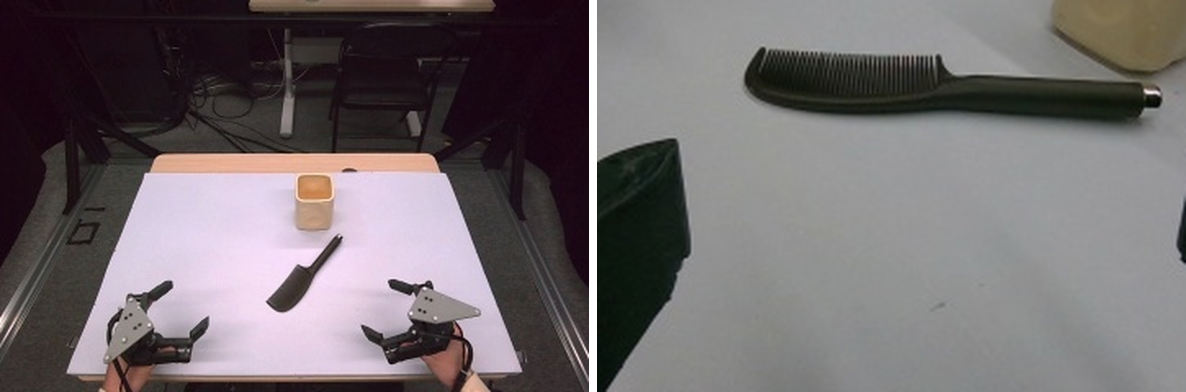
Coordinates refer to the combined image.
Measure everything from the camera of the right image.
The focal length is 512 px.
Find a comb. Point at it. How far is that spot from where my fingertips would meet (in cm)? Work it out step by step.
Where the fingertips would meet: at (930, 156), depth ≈ 11.2 cm
Comb: at (922, 83), depth ≈ 26.9 cm
Ahead = object depth - fingertip depth = 26.9 - 11.2 = 15.7 cm
Right of the fingertips ≈ 0.8 cm
Down from the fingertips ≈ -2.9 cm
Straight-line distance = √(ahead² + right² + down²) = √(15.7² + 0.8² + (-2.9)²) = 16.0 cm
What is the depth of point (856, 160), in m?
0.235
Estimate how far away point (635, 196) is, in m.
0.068
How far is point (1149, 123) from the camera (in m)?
0.273
